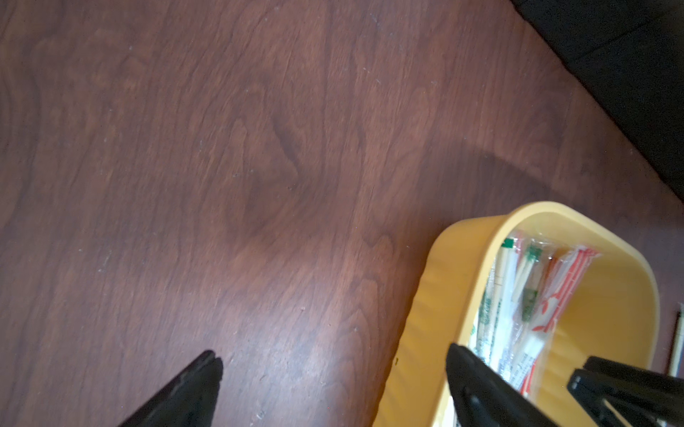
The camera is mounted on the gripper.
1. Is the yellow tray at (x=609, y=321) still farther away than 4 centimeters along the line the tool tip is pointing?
Yes.
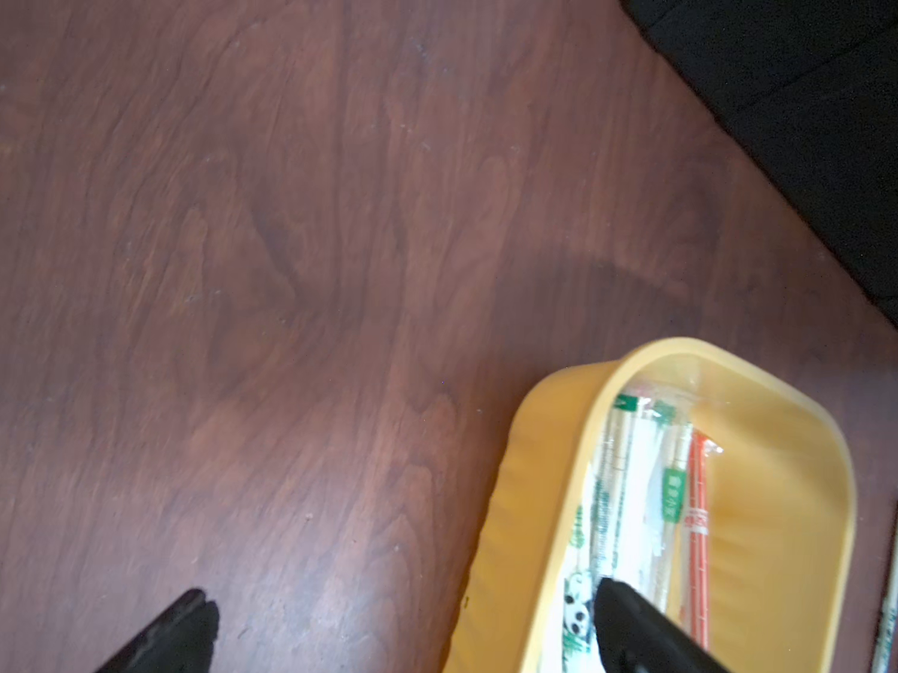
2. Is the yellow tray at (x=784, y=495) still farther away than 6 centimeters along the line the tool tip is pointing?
Yes.
